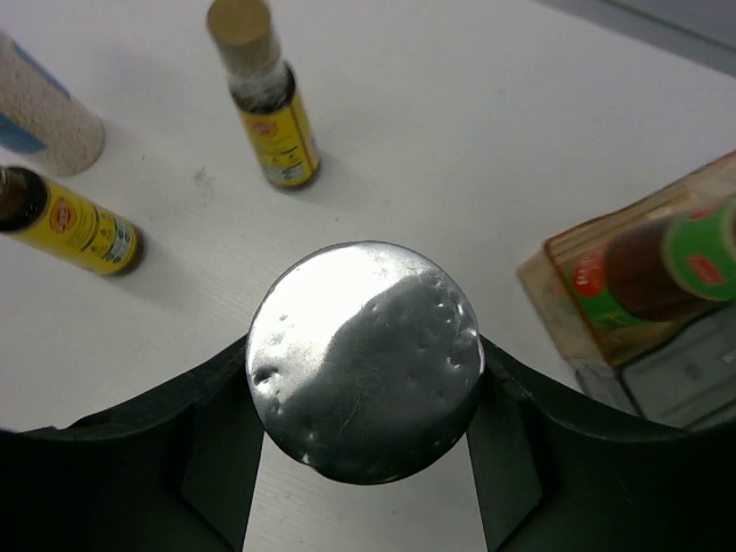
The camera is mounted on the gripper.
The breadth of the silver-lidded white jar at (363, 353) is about 0.05 m.
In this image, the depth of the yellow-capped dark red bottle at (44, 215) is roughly 0.23 m.
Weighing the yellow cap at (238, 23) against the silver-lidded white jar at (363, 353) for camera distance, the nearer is the silver-lidded white jar.
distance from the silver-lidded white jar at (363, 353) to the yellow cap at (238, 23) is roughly 0.17 m
